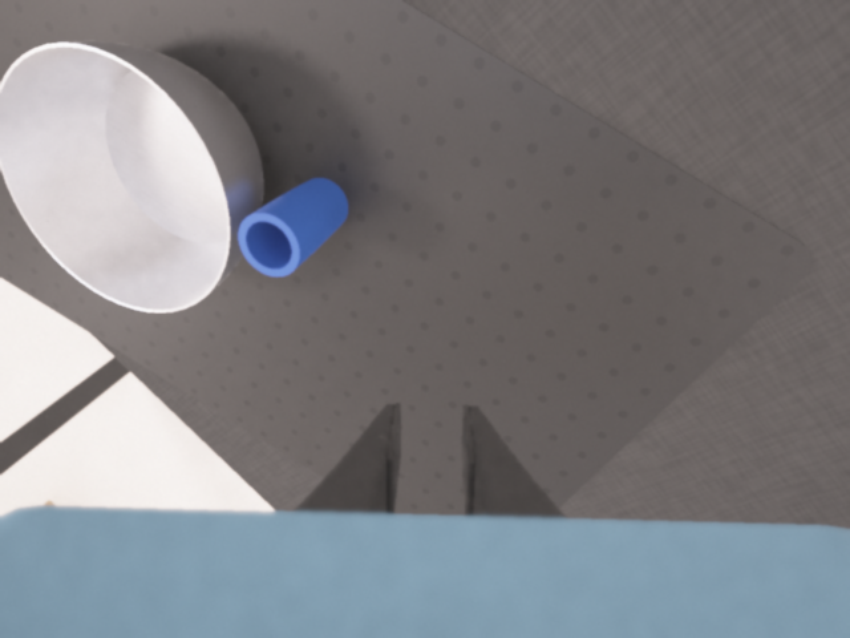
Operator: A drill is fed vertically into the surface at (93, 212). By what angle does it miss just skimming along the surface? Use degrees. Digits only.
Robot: 19
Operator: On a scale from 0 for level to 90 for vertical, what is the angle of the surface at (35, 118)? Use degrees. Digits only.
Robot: 80
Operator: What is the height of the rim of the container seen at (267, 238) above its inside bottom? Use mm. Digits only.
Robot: 62
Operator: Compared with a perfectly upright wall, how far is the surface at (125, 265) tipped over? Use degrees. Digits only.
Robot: 13
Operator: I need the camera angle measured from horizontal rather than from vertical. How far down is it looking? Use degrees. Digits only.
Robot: 54
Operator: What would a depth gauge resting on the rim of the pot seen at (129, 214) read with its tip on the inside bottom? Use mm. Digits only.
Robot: 62
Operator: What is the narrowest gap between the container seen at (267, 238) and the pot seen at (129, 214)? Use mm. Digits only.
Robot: 5
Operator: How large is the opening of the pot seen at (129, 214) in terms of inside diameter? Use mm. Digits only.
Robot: 147
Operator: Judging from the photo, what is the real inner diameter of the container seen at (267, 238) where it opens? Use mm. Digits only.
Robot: 27
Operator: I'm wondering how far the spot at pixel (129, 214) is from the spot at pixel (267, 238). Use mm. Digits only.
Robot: 136
